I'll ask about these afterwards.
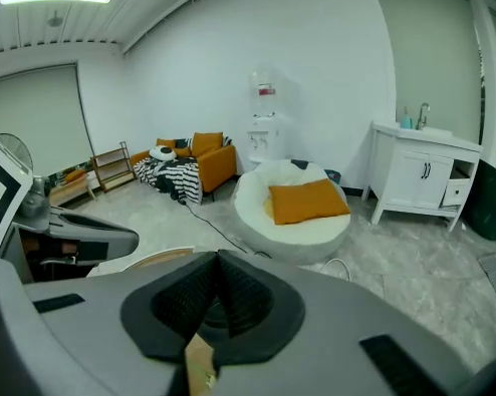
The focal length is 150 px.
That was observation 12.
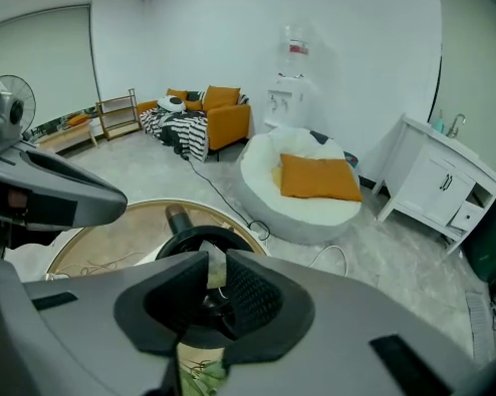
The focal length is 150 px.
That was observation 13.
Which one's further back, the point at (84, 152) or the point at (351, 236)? point at (84, 152)
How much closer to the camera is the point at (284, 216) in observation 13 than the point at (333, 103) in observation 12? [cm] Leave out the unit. 38
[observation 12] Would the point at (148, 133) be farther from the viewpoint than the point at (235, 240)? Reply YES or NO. YES
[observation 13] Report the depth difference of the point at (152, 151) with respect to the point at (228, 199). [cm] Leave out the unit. 47
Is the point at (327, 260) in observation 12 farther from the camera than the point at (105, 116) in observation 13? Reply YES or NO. NO
